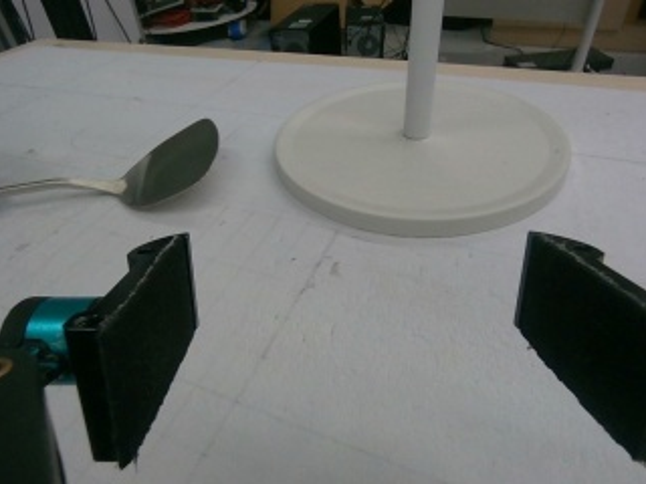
> Work out which of the spatula blade at (170, 160) and pixel (380, 95) is closer to the camera. Format: JSON
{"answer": "spatula blade at (170, 160)"}
> Say the depth of pixel (293, 124). In metres, please. A rough figure will do. Format: JSON
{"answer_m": 0.35}
> Q: distance between the spatula blade at (170, 160) and pixel (293, 124) (metres)? A rough figure will do. Format: JSON
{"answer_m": 0.11}
> am i right that pixel (467, 247) is further from camera than pixel (473, 45)
Format: JSON
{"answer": false}
